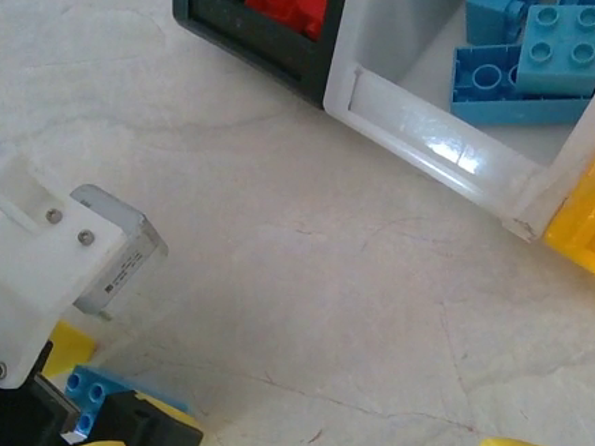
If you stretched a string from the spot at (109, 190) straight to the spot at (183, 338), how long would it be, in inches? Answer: About 4.4 inches.
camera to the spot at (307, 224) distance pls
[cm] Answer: About 28.8 centimeters.
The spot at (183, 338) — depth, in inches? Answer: About 11.3 inches.
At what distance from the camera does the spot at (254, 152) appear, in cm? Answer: About 31.4 centimeters.
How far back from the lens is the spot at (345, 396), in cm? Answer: About 25.1 centimeters.
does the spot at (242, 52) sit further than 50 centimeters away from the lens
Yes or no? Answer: No.
